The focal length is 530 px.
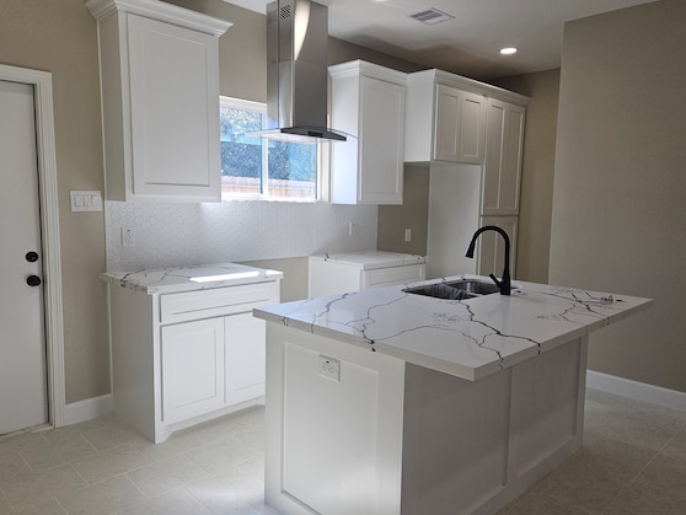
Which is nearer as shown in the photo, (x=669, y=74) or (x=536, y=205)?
(x=669, y=74)

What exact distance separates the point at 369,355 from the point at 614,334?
267 centimetres

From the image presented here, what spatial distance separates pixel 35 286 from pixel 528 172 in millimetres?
4477

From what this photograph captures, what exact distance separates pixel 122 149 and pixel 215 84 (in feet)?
2.35

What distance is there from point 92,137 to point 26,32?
606 millimetres

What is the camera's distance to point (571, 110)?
12.9 ft

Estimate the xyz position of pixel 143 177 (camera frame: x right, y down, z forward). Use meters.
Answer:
(-1.14, -0.46, 3.09)

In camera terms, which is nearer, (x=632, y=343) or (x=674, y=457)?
(x=674, y=457)

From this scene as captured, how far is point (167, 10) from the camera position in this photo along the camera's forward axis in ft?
10.0

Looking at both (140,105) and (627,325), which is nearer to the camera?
(140,105)

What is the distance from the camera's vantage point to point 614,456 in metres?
2.81

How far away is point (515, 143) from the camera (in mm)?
5327

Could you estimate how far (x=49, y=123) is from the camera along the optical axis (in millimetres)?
3032

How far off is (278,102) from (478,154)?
211 centimetres

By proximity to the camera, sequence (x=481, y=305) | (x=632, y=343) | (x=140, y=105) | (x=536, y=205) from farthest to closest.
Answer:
1. (x=536, y=205)
2. (x=632, y=343)
3. (x=140, y=105)
4. (x=481, y=305)

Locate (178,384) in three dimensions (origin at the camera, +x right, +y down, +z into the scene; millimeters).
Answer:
(-929, 719, 3034)

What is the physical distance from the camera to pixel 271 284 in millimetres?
3426

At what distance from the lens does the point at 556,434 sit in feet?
8.74

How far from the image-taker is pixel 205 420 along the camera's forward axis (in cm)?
325

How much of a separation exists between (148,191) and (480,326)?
82.7 inches

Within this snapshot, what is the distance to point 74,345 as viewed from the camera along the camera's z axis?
3.24m

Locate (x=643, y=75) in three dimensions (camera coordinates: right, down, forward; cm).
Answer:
(204, -123, 354)

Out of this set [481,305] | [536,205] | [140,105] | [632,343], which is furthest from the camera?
[536,205]
